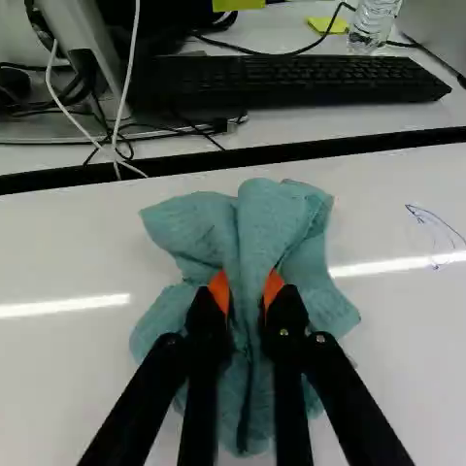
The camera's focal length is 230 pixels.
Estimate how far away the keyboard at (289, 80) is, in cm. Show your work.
Physical size ≈ 42.8 cm
Opposite edges: (135, 82), (439, 80)
Size in the image = √((439 - 135)² + (82 - 80)²) = 304 px
Distance from the camera = focal length · physical size / size in the image = 230 · 42.8 / 304 = 32.4 cm
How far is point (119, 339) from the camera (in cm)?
17.8
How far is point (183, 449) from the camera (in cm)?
7.9
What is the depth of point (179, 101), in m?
0.30
